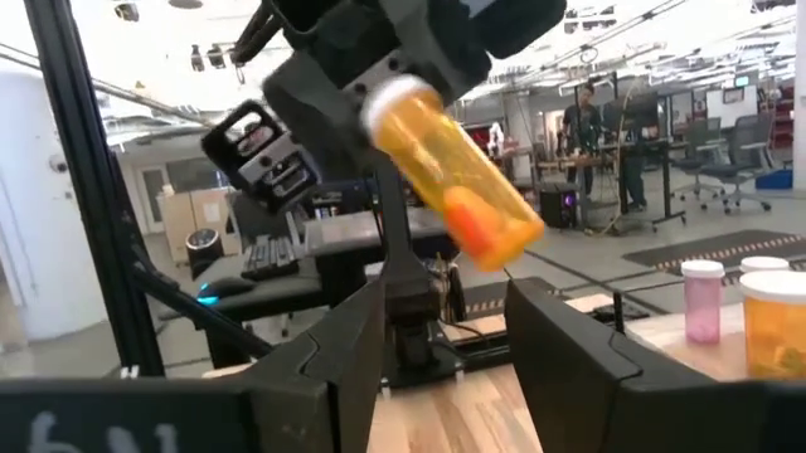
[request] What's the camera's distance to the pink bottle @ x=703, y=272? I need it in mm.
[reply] It's about 309mm away.
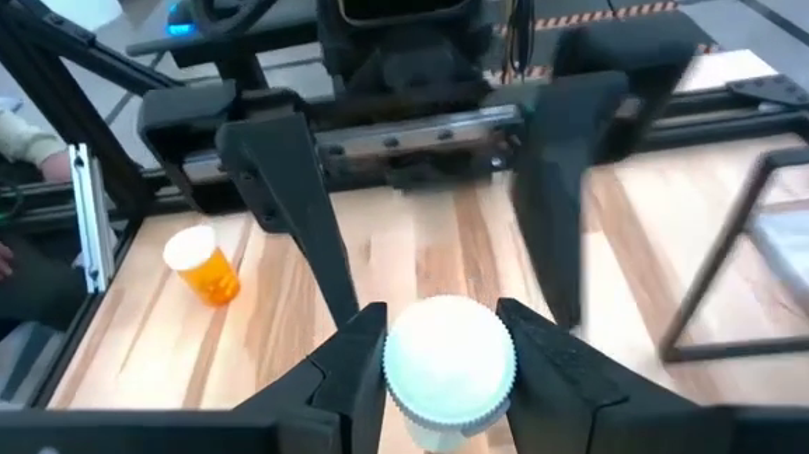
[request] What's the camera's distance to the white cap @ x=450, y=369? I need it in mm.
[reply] It's about 83mm away.
